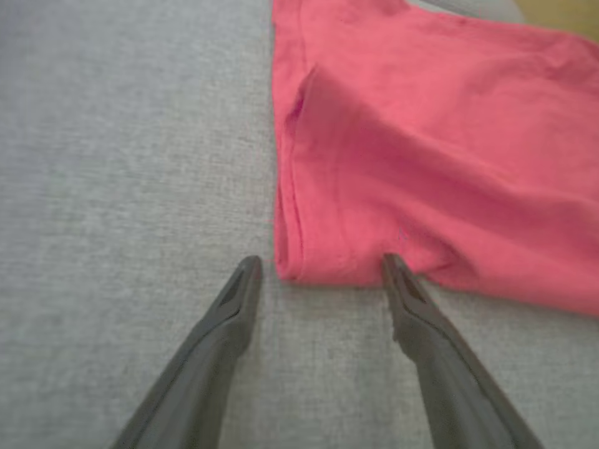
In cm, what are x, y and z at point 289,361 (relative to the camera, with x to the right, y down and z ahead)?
(-0.3, 4.3, 9.5)

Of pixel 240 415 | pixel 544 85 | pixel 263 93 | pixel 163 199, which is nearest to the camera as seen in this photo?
pixel 240 415

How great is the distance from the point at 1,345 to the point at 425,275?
0.443ft

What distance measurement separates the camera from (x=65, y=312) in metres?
0.088

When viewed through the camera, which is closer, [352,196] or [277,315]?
[277,315]

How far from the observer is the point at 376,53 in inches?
7.12

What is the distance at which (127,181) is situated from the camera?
11.2 cm

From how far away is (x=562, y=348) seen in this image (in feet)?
0.380

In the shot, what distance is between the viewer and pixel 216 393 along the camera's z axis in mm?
67

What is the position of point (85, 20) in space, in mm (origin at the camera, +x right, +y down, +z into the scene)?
(-106, -101, 156)

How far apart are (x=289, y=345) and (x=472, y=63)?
0.688 feet

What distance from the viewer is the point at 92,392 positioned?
0.265 ft

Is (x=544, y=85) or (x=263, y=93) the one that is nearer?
(x=263, y=93)

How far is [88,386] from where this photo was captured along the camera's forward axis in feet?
0.267

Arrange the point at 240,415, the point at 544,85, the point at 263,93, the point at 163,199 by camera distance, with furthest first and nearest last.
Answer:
the point at 544,85
the point at 263,93
the point at 163,199
the point at 240,415

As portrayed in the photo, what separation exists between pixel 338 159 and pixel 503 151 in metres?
0.105

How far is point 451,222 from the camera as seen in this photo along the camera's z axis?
12.2cm

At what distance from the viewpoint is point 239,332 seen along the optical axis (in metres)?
0.079

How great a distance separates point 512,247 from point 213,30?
0.612 ft

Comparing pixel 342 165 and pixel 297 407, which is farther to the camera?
pixel 342 165

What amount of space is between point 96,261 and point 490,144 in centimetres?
18.8

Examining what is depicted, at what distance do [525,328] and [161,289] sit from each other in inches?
5.52

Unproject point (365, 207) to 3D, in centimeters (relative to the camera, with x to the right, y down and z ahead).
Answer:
(2.6, -0.7, 12.0)
